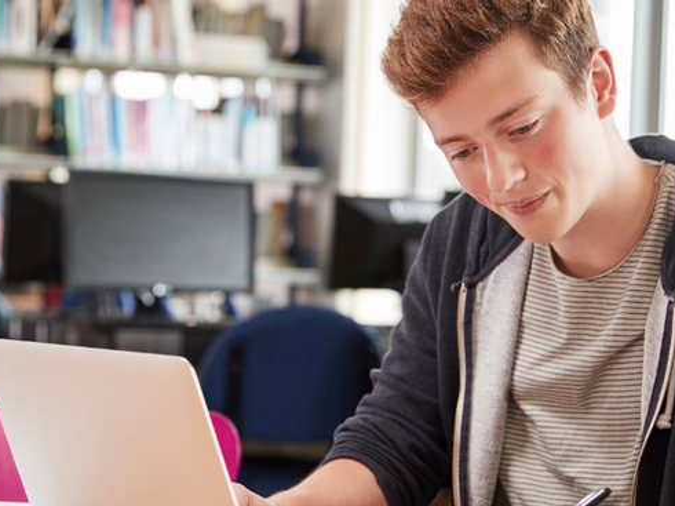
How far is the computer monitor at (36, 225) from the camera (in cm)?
410.9
